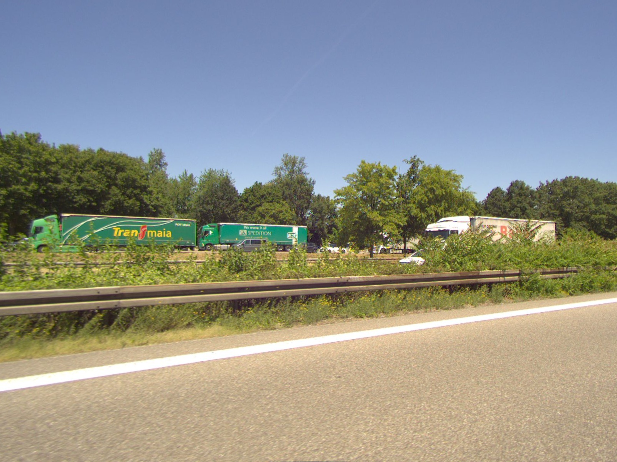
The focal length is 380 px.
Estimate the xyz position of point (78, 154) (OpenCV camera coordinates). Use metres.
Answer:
(-30.68, -9.87, 51.47)

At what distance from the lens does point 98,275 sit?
6.52 metres

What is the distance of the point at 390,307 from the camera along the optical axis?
7570 mm

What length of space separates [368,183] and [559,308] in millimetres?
29977

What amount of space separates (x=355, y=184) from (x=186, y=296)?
39.2m

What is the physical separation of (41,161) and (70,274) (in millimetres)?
56674

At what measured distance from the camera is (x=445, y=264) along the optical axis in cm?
932

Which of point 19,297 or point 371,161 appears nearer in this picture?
point 19,297

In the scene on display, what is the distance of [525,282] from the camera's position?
1011cm

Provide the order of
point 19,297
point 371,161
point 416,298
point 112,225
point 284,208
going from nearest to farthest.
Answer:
point 19,297 < point 416,298 < point 371,161 < point 112,225 < point 284,208

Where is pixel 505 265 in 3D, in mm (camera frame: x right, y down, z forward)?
(5378, 918, 10250)

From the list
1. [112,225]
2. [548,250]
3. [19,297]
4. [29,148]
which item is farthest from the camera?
[29,148]

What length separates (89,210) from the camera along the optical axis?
2019 inches

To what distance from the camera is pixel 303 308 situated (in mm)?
6556

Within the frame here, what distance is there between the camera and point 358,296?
7565 millimetres

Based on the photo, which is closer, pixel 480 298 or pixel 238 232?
pixel 480 298

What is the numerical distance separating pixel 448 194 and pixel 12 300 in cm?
3981

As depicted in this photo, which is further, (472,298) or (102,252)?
(472,298)

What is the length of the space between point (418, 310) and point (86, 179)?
55552 millimetres

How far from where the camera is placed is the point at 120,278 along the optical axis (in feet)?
19.8

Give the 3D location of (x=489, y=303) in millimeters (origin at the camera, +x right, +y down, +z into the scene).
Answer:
(4044, 1557, 8350)

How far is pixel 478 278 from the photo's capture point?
947 cm

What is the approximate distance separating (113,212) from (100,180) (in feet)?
53.0
